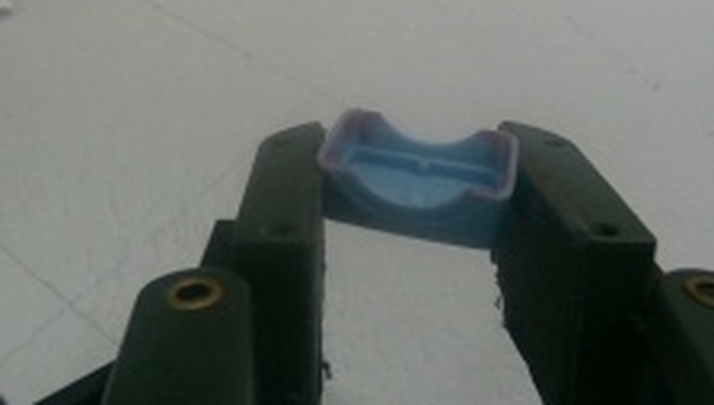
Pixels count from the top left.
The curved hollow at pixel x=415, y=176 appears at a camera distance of 8.4 centimetres.
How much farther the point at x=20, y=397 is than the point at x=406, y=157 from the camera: 5.9 centimetres.
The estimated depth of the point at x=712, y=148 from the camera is 20.2 centimetres.
